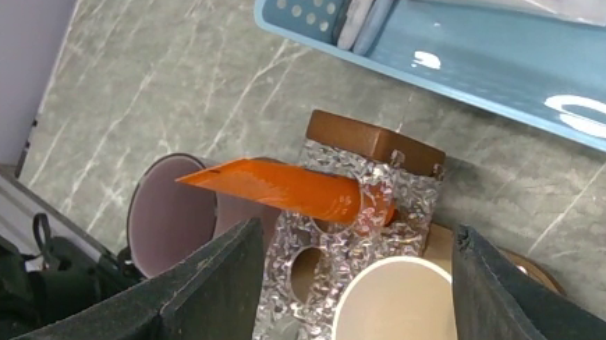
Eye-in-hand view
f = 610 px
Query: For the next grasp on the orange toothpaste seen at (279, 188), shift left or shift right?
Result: Left.
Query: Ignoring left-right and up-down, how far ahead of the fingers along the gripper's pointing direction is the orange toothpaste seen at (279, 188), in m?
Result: 0.105 metres in the pointing direction.
